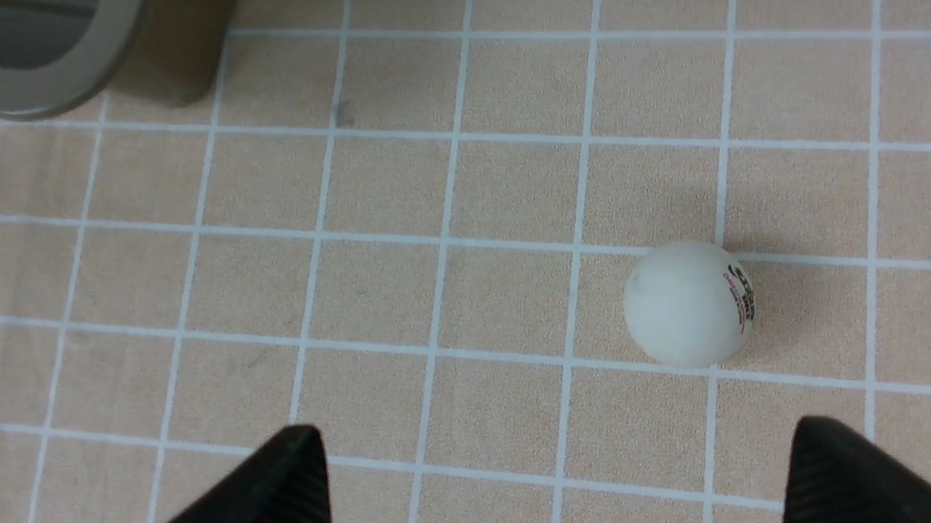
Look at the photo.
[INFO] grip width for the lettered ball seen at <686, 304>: 1.5 inches
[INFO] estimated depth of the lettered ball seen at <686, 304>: 9.8 inches
